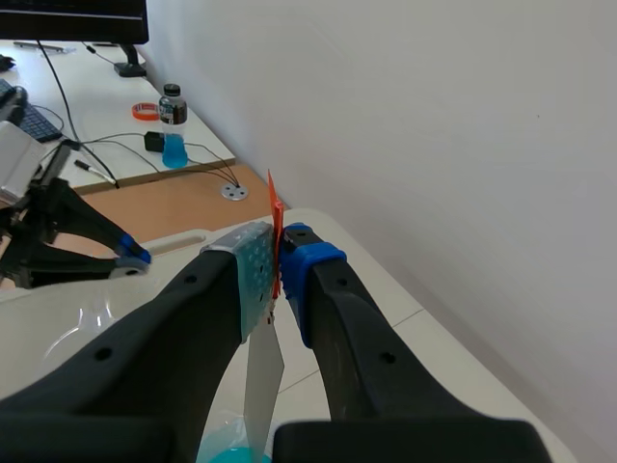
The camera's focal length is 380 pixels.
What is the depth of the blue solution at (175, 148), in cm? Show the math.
Physical size ≈ 9.2 cm
Endpoints: (175, 134), (175, 168)
Apparent size = 168 - 134 = 34 px
Depth = focal length * physical size / apparent size = 380 * 9.2 / 34 = 102.8 cm
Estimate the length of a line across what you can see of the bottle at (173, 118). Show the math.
Physical size ≈ 22.7 cm
Endpoints: (173, 84), (173, 167)
Apparent size = 167 - 84 = 83 px
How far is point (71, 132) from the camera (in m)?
1.07
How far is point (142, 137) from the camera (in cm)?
113.2
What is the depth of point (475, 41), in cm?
52.6
